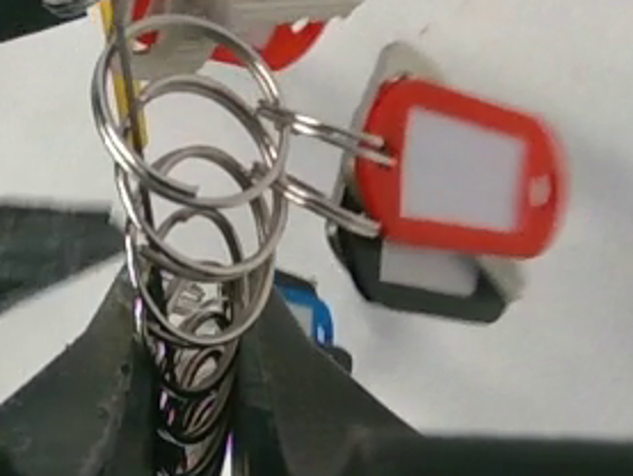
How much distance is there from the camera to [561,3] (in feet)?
0.929

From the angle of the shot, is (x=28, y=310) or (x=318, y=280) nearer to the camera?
(x=318, y=280)

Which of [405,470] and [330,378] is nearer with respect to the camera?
[405,470]

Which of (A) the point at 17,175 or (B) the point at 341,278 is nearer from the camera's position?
(B) the point at 341,278

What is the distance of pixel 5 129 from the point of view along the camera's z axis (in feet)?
1.454

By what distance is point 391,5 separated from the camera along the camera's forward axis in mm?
319

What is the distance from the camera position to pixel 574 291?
0.265 metres

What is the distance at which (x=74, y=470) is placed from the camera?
2.61 inches

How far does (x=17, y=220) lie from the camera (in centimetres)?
15.2

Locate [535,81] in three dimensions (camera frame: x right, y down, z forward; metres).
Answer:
(0.067, -0.049, 0.283)

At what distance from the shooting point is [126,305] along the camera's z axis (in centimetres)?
11.9

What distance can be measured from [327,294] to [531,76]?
98 millimetres

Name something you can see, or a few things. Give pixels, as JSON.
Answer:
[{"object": "keyring", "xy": [188, 243]}, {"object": "black tag", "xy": [417, 278]}, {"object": "red tag", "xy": [458, 170]}]

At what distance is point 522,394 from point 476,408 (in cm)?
1.5

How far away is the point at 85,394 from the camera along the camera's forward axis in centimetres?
8.9

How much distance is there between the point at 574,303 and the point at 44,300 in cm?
23.9

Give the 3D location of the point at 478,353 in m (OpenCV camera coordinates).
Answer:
(0.048, 0.034, 0.277)
